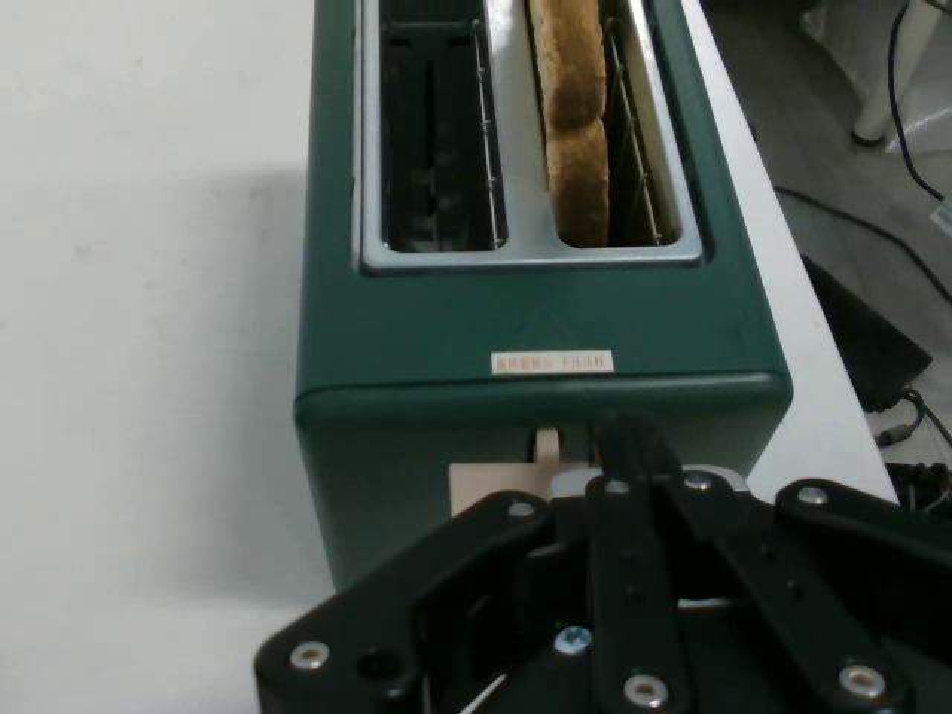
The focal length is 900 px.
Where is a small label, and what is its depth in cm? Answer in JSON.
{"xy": [563, 360], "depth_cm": 22.9}
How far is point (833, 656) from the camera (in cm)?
9.8
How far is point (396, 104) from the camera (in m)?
0.35
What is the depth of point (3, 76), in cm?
51.3
